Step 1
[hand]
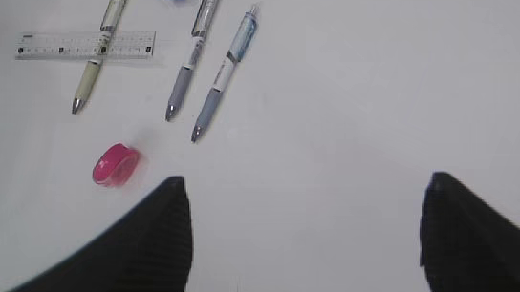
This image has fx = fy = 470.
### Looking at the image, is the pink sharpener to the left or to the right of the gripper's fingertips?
left

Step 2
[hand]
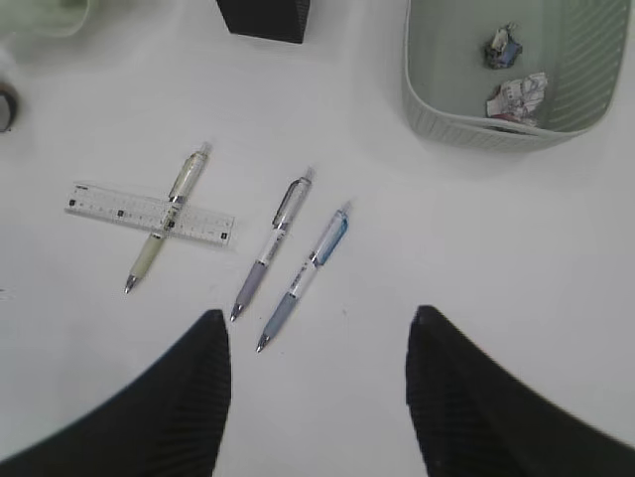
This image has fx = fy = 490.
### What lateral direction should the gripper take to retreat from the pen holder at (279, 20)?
right

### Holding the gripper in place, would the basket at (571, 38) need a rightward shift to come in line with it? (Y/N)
N

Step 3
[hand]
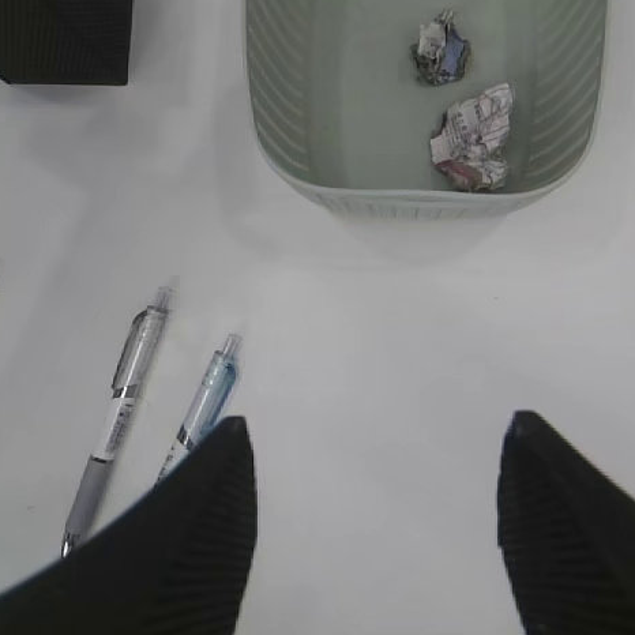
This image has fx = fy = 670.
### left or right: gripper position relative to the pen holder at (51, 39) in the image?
right

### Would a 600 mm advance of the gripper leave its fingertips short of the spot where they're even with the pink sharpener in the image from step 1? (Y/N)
N

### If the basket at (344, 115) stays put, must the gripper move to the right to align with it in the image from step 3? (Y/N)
N

